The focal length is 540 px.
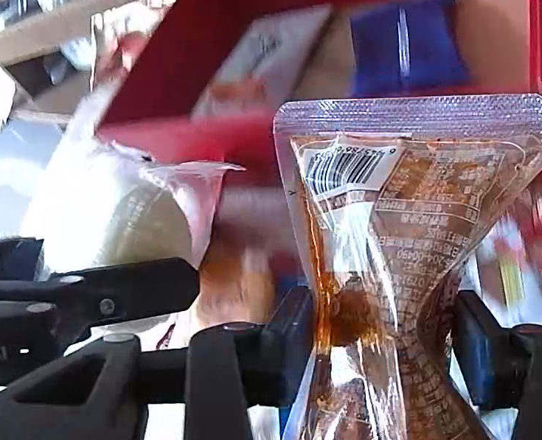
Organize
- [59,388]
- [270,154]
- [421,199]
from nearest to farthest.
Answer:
[59,388]
[421,199]
[270,154]

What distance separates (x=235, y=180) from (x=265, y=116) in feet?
0.257

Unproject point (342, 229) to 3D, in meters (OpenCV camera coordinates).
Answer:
(0.017, 0.002, 0.132)

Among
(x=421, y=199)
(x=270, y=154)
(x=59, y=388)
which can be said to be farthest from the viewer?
(x=270, y=154)

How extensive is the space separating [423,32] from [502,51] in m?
0.054

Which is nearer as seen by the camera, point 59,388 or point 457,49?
point 59,388

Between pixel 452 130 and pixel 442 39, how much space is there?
0.223m

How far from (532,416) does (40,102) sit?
1036 millimetres

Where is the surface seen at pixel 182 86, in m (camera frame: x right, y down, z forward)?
(-0.070, -0.100, 0.411)

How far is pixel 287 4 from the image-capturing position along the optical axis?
1.421 feet

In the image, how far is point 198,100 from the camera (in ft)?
1.386

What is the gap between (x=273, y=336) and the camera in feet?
0.338

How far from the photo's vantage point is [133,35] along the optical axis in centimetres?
56.7

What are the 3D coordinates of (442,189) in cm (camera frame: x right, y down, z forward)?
(4.0, -0.7, 12.5)

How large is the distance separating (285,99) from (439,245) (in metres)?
0.261

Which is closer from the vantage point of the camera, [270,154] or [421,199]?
[421,199]

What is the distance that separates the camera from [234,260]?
30.7 cm

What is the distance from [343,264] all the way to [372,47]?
25.8 centimetres

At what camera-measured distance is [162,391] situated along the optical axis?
0.297ft

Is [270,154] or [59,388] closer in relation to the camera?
[59,388]

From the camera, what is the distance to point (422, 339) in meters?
0.121

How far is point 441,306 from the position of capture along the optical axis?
123 millimetres

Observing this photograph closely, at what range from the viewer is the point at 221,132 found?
299 mm
